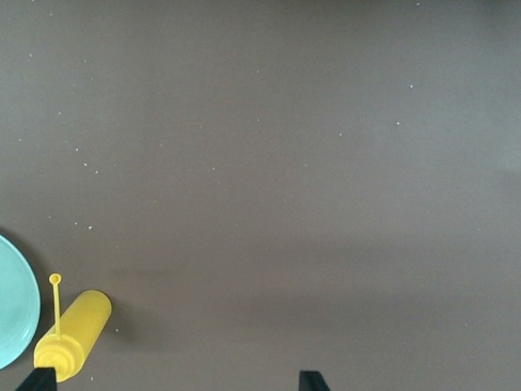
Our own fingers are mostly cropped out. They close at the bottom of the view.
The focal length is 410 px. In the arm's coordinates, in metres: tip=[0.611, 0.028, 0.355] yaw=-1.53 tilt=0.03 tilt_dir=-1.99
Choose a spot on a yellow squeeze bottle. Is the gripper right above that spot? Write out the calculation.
Yellow squeeze bottle: pixel (62, 350)
Spot straight below the gripper: (189, 240)
Error right in the image ≈ -0.115 m
Error up in the image ≈ -0.075 m
Image right, in the arm's axes = (cos(yaw), sin(yaw)) = (cos(-1.53), sin(-1.53)) = (0.041, -0.999)
Image up, in the arm's axes = (-sin(yaw), cos(yaw)) = (0.999, 0.041)
Move = error right · image right + error up · image up = -0.115 · (0.041, -0.999) + (-0.075) · (0.999, 0.041) = (-0.080, 0.112) m
Target = tip + move = (0.611, 0.028) + (-0.080, 0.112) = (0.531, 0.140) m
Distance to move = √((-0.080)² + 0.112²) = 0.138 m
Lined up (within 0.02 m)? 0.138 ≥ 0.02, so no
